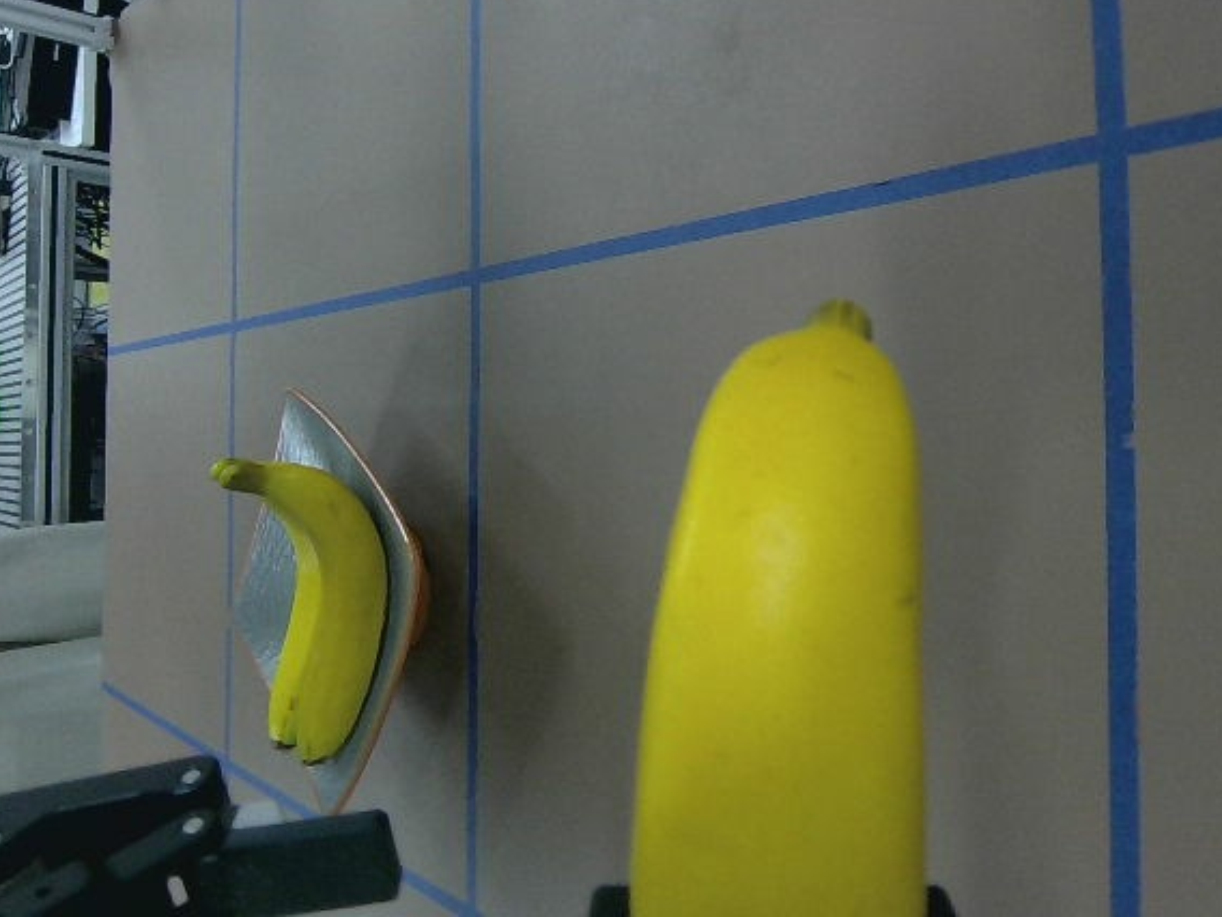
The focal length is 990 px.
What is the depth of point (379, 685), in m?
0.593
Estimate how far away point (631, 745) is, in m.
0.514
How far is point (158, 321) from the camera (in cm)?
107.1
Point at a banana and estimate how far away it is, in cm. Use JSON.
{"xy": [779, 788], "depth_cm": 12.0}
